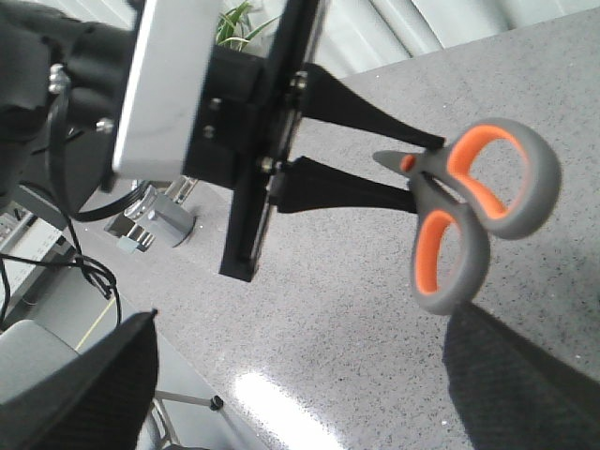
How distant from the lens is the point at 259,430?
0.501 metres

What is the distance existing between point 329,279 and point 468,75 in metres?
0.353

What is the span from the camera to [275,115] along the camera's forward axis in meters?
0.222

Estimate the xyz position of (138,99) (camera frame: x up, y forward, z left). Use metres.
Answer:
(0.037, 0.147, 0.053)

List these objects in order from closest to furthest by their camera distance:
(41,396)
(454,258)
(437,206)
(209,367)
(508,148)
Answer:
(41,396) < (437,206) < (454,258) < (508,148) < (209,367)

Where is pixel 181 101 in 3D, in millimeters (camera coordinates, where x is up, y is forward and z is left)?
(37, 151, 40)

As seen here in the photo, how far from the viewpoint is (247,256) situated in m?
0.242

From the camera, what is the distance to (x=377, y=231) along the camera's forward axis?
1.896 feet

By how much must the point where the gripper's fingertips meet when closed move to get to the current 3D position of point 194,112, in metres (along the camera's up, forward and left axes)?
(0.066, 0.037, 0.037)

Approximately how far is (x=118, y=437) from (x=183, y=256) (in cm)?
91.0

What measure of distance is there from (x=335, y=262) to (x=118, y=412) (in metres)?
0.519

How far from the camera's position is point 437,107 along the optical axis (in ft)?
2.158

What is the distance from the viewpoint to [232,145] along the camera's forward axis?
0.217 meters

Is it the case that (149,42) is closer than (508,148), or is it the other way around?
(149,42)

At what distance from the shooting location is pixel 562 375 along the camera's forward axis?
0.257 ft

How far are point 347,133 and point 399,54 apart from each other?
0.582 ft

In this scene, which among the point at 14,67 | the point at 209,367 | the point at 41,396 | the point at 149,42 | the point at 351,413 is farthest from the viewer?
the point at 209,367

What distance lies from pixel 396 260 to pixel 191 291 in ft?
1.462

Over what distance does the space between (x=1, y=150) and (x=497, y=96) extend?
538 mm

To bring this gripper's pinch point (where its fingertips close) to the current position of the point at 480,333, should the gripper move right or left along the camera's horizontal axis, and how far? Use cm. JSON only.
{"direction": "right", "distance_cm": 3.6}

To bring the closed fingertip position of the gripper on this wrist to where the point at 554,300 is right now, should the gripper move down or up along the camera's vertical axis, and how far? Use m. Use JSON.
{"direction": "down", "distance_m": 0.036}

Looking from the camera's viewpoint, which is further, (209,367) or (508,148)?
(209,367)

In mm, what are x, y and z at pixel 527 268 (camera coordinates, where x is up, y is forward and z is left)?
(-47, 404, -195)

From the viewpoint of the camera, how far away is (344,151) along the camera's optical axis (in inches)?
30.17

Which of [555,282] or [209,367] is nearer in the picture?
[555,282]

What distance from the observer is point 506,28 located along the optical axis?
0.682 m

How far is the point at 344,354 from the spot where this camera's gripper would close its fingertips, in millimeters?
387
